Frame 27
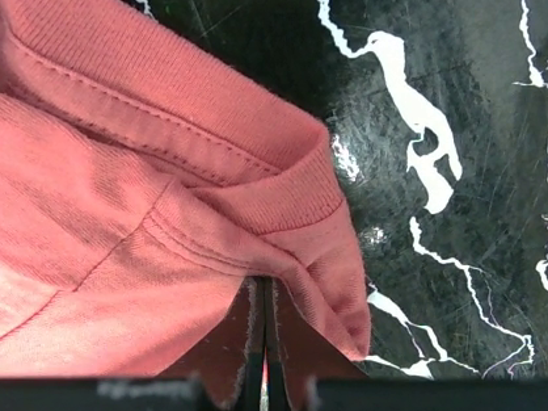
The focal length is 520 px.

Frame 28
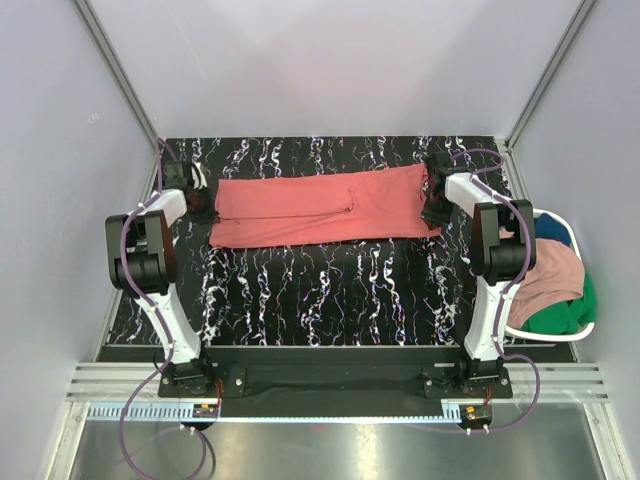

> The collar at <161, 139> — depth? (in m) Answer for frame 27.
Around 0.119 metres.
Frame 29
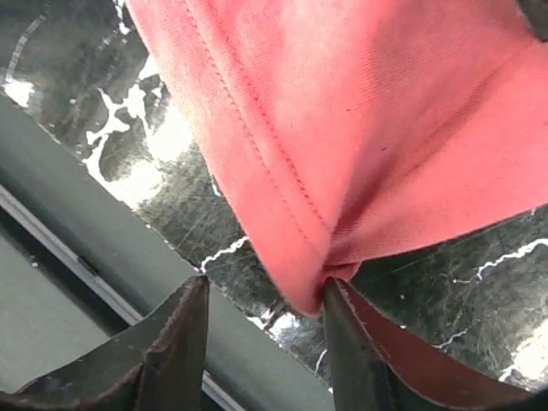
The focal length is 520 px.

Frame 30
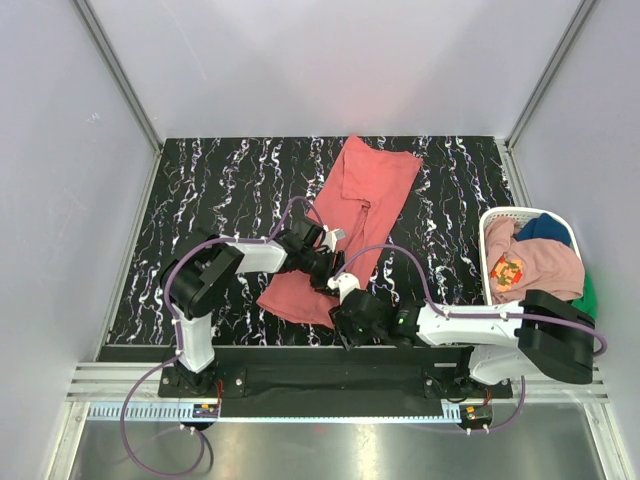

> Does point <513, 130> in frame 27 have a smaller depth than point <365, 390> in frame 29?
No.
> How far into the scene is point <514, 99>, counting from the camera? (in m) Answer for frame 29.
Around 0.130 metres.
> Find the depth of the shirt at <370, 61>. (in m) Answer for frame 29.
Around 0.126 metres.
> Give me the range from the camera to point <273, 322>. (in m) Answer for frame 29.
Around 0.170 metres.
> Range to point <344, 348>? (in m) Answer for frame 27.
Around 0.153 metres.
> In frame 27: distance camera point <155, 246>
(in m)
Around 0.128 metres.
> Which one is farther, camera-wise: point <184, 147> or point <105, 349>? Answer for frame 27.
Point <105, 349>.
